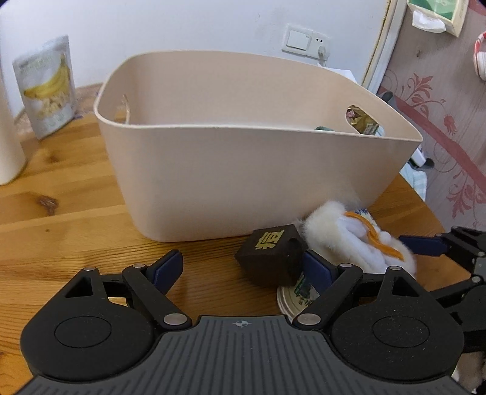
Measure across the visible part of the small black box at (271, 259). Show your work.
Real size ≈ 4.4 cm
Endpoints: (266, 228), (276, 286)
Size in pixels = √((276 − 266)² + (286 − 228)²) = 59 px
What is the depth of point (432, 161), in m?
0.472
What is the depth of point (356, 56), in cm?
61.2
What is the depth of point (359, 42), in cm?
57.0
